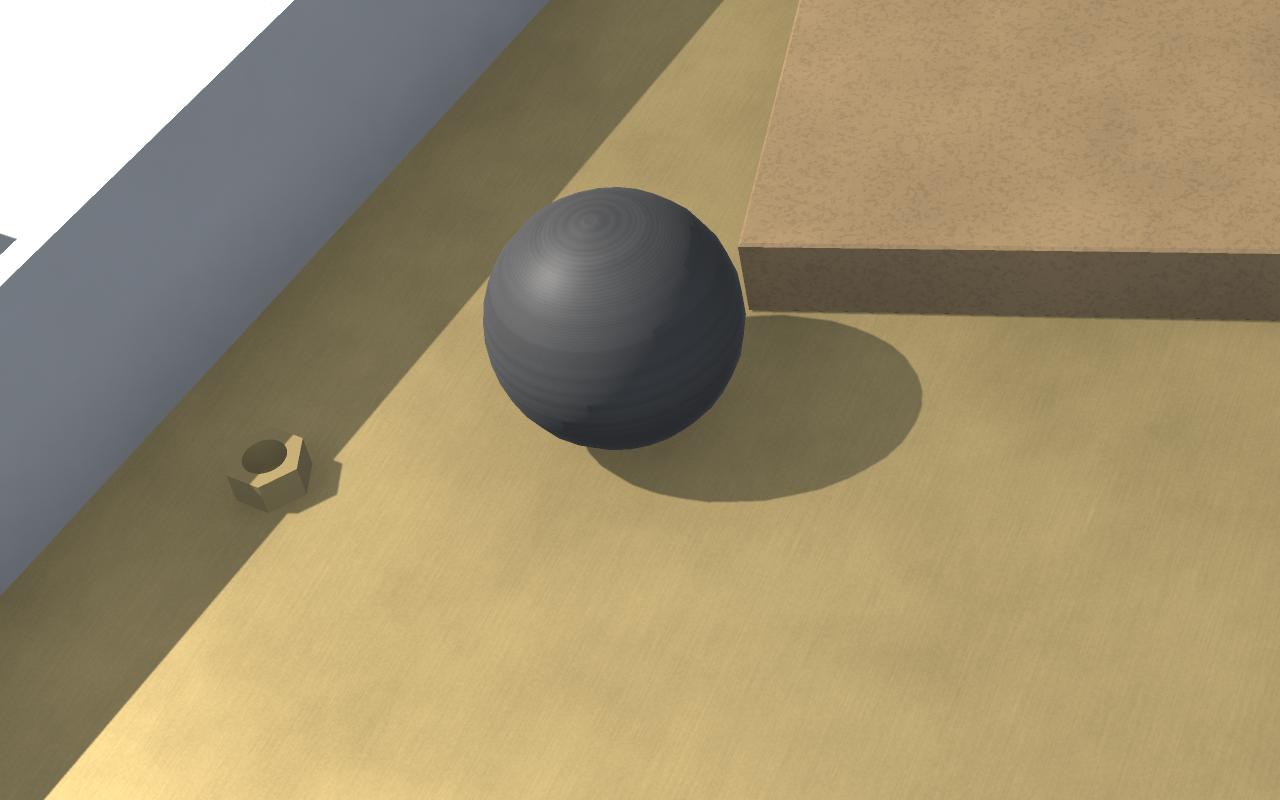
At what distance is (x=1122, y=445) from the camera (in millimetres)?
576

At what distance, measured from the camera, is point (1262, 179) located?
59.9 cm

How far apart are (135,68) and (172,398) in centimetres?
16.2

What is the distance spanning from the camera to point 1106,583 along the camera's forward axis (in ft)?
1.793

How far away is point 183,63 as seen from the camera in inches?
29.68

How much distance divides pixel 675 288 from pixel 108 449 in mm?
169

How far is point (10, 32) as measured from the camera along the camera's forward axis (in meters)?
0.783

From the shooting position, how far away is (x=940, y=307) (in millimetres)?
617

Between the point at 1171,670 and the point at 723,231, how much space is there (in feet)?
0.644

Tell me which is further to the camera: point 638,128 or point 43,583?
point 638,128

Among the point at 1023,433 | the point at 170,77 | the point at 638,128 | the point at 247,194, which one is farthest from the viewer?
the point at 170,77

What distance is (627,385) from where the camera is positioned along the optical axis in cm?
56.1

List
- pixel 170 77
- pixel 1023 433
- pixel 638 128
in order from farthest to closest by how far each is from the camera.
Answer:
pixel 170 77 → pixel 638 128 → pixel 1023 433

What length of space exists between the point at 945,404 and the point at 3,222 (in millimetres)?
302

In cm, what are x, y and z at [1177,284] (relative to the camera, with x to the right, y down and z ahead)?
(13.8, -3.0, 59.4)

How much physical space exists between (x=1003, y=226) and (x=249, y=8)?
29.3 cm

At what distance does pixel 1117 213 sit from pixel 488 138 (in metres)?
0.202

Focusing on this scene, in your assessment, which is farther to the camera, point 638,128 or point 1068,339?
point 638,128

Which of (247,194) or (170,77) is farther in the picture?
(170,77)

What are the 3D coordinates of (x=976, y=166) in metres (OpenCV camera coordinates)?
(0.090, -0.063, 0.621)

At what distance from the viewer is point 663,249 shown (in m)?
0.563

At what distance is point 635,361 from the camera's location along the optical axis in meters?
0.558

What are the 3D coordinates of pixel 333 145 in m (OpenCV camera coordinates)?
(-0.089, -0.074, 0.673)
